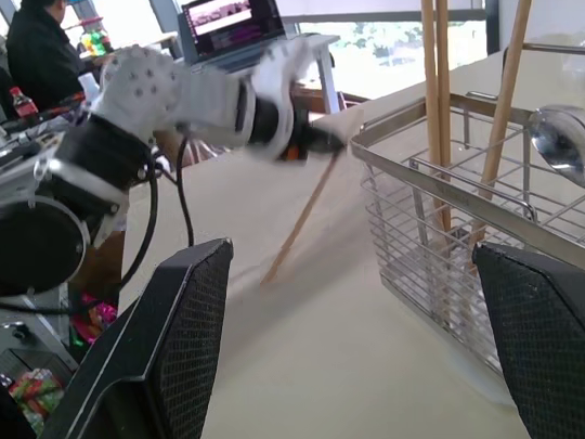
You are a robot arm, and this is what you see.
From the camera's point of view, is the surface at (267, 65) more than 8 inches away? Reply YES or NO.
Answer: YES
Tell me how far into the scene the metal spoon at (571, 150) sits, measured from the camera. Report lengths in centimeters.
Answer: roughly 19.6 centimeters
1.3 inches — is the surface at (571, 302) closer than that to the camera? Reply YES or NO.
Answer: NO
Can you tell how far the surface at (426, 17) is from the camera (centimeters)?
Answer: roughly 29.1 centimeters
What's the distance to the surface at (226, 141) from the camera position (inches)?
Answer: roughly 14.3 inches
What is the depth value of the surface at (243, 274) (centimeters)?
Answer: roughly 43.3 centimeters
